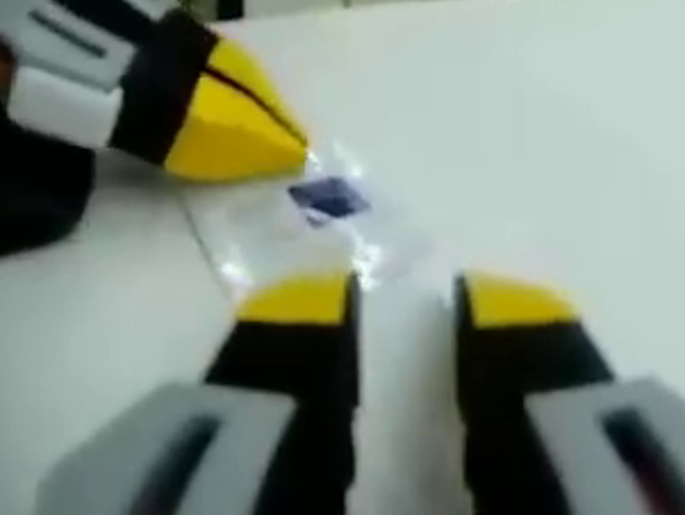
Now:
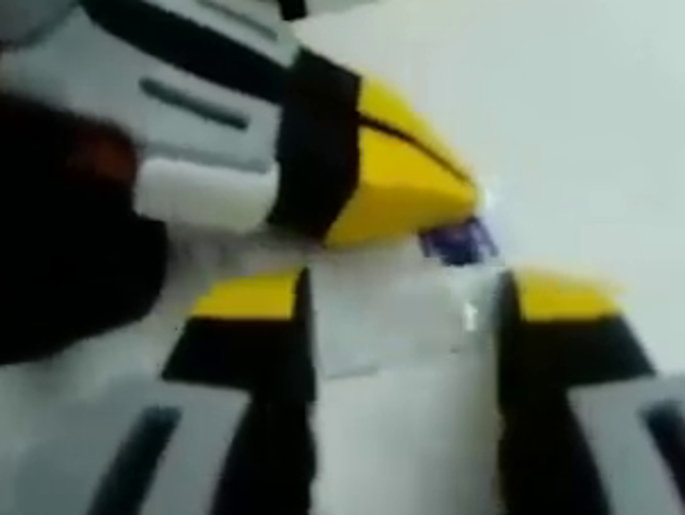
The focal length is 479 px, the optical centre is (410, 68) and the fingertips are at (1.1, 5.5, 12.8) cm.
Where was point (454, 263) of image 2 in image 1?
[326, 216]
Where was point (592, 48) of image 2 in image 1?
[505, 68]
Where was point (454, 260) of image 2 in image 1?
[326, 214]
